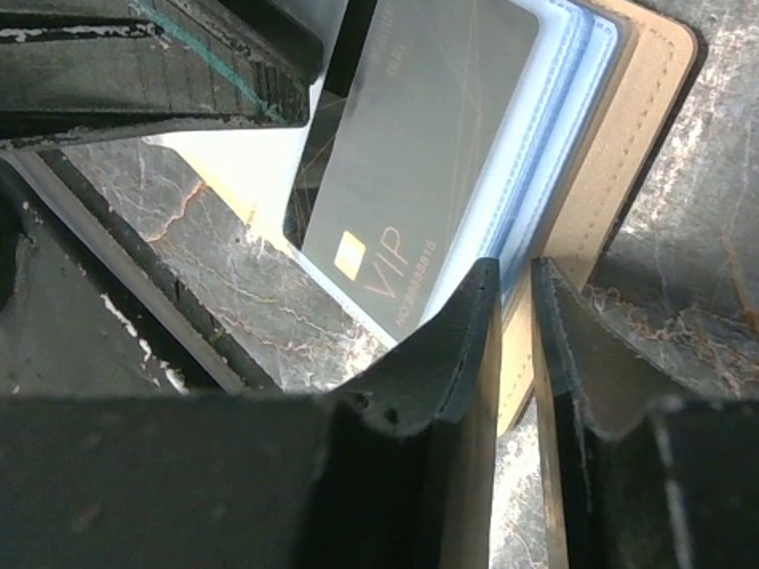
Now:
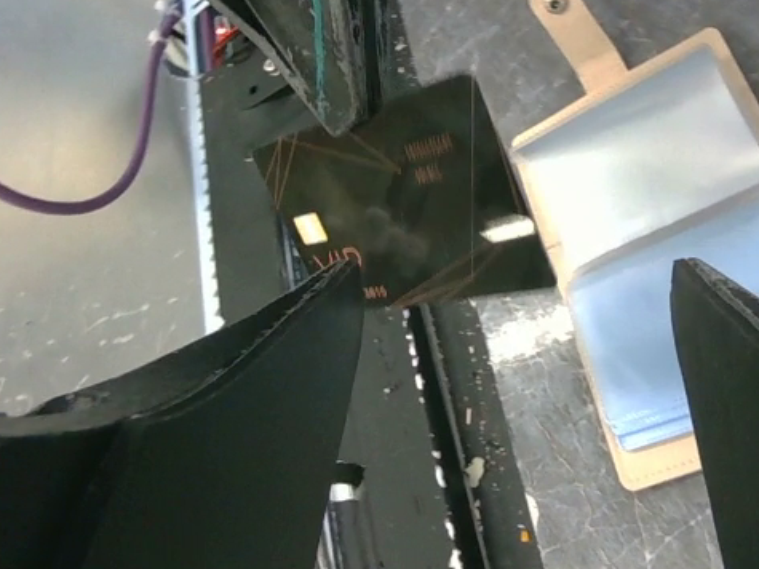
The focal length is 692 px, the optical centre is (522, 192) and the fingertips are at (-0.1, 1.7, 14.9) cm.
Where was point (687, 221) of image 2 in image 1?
[347, 47]
